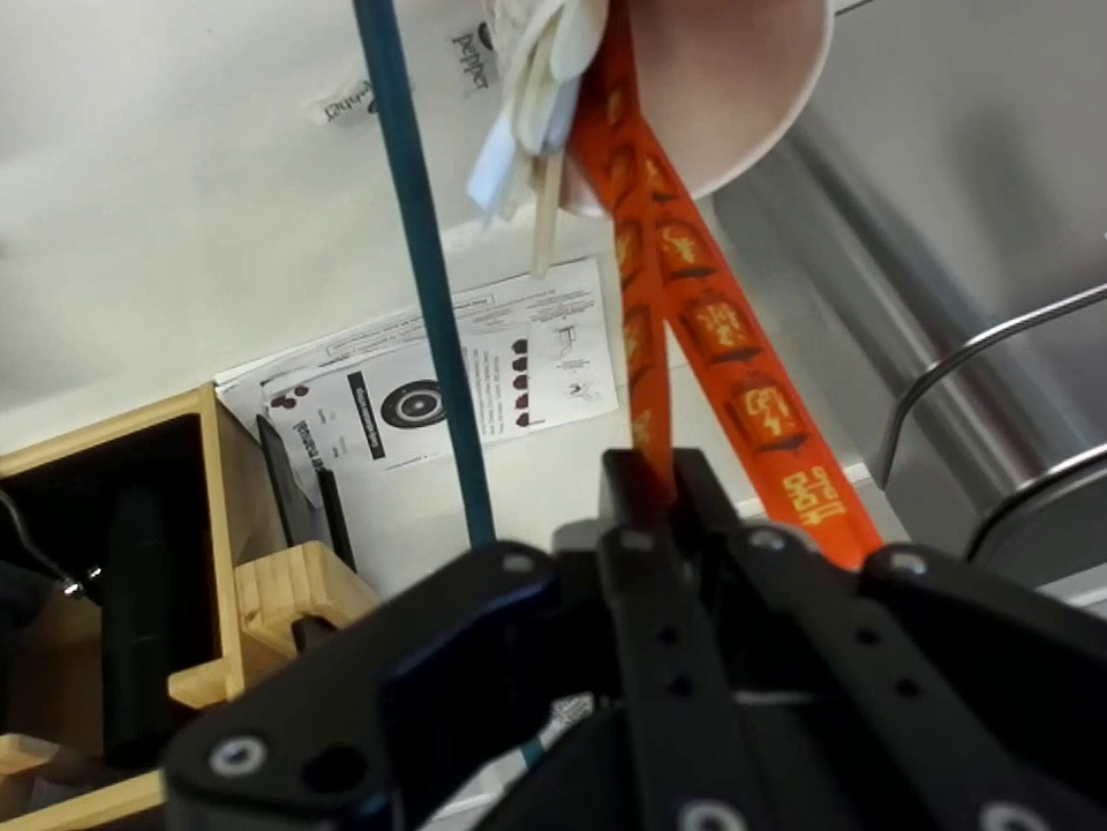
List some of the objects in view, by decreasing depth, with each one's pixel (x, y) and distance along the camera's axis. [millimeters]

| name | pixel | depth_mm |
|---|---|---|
| black cylinder | [137, 634] | 401 |
| white cup | [721, 82] | 230 |

